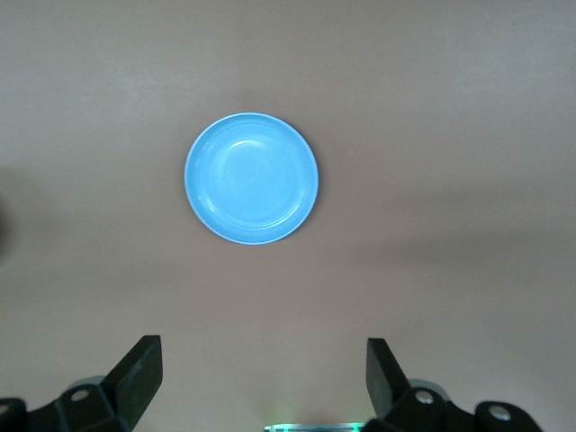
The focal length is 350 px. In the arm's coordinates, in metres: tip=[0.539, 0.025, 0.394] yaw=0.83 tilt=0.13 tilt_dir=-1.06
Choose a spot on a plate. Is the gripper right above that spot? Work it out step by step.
Plate: at (250, 170)
Going straight down, the gripper lands at: (290, 196)
Error right in the image ≈ -0.062 m
Error up in the image ≈ 0.041 m
Image right, in the arm's axes = (cos(yaw), sin(yaw)) = (cos(0.83), sin(0.83)) = (0.675, 0.738)
Image up, in the arm's axes = (-sin(yaw), cos(yaw)) = (-0.738, 0.675)
Move = error right × image right + error up × image up = -0.062 × (0.675, 0.738) + 0.041 × (-0.738, 0.675) = (-0.072, -0.018) m
Goal = tip + move = (0.539, 0.025) + (-0.072, -0.018) = (0.467, 0.007) m
Length of the move = √((-0.072)² + (-0.018)²) = 0.074 m
Lined up (within 0.02 m)? 0.074 ≥ 0.02, so no
